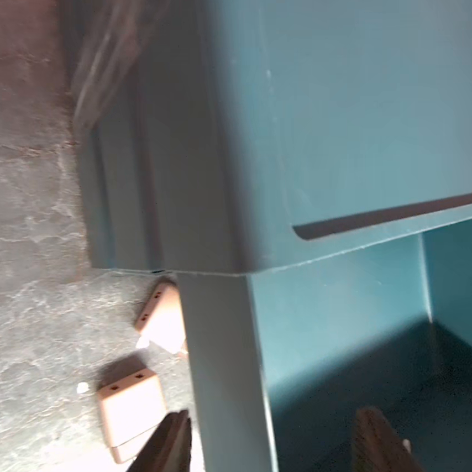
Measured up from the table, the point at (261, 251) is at 8.9 inches.
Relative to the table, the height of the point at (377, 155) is 8.7 inches.
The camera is 12.1 inches above the table.
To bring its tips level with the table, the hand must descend 8.9 inches.
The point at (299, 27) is 8.8 inches above the table.
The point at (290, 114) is 8.8 inches above the table.
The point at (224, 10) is 8.8 inches above the table.
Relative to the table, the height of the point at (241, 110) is 8.9 inches.
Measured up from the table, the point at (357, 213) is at 8.7 inches.
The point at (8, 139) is 0.0 inches above the table.
